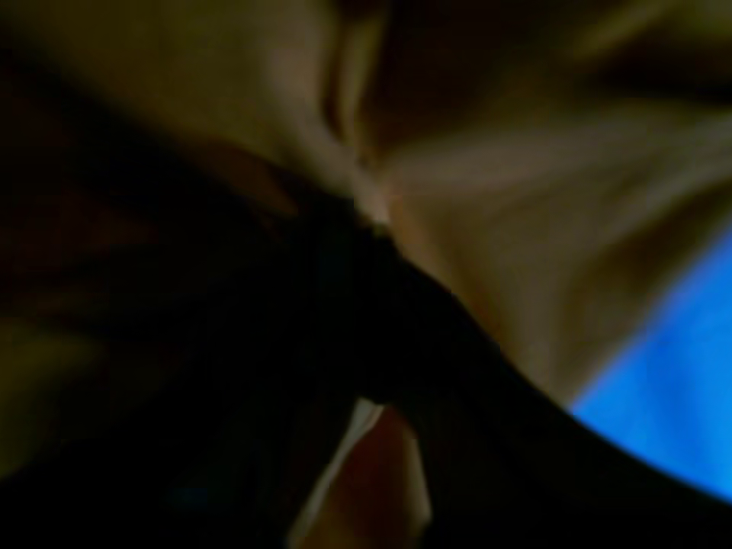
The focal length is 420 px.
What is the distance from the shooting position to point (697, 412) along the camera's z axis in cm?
28.3

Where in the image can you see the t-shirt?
(551,229)

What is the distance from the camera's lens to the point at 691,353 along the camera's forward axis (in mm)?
249

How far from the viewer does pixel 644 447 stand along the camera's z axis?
0.26 metres

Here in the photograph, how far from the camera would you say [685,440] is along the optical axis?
0.935 ft

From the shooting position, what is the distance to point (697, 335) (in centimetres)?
24.3

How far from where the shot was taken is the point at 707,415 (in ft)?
0.95

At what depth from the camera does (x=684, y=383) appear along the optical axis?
0.862ft

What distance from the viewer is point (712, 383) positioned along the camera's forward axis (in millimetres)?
282
